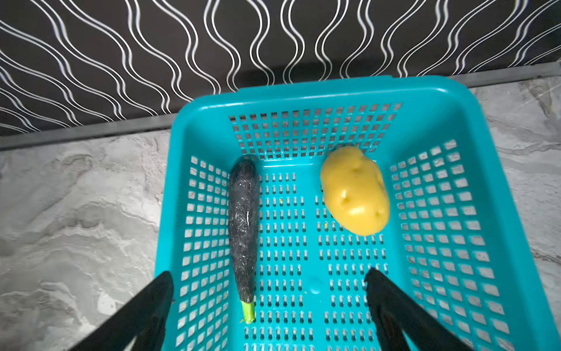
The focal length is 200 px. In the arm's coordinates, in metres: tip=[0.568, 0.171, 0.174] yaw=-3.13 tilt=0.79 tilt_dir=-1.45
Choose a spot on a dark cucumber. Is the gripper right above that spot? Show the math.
Dark cucumber: at (242, 224)
Going straight down, the gripper lands at: (281, 255)
Error right in the image ≈ -0.043 m
Error up in the image ≈ 0.032 m
Image right, in the arm's axes = (cos(yaw), sin(yaw)) = (cos(-3.13), sin(-3.13)) = (-1.000, -0.012)
Image up, in the arm's axes = (-sin(yaw), cos(yaw)) = (0.012, -1.000)
Move = error right × image right + error up × image up = -0.043 × (-1.000, -0.012) + 0.032 × (0.012, -1.000) = (0.043, -0.031) m
New position = tip + move = (0.568, 0.171) + (0.043, -0.031) = (0.611, 0.140) m
Distance to move = √(0.043² + (-0.031)²) = 0.053 m
Lined up (within 0.02 m)? 0.053 ≥ 0.02, so no
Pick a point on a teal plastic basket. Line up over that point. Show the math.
Teal plastic basket: at (303, 91)
Going straight down, the gripper lands at: (281, 255)
Error right in the image ≈ 0.027 m
Error up in the image ≈ 0.139 m
Image right, in the arm's axes = (cos(yaw), sin(yaw)) = (cos(-3.13), sin(-3.13)) = (-1.000, -0.012)
Image up, in the arm's axes = (-sin(yaw), cos(yaw)) = (0.012, -1.000)
Move = error right × image right + error up × image up = 0.027 × (-1.000, -0.012) + 0.139 × (0.012, -1.000) = (-0.025, -0.139) m
New position = tip + move = (0.568, 0.171) + (-0.025, -0.139) = (0.543, 0.032) m
Distance to move = √((-0.025)² + (-0.139)²) = 0.141 m
Lined up to begin with (within 0.02 m)? 0.141 ≥ 0.02, so no
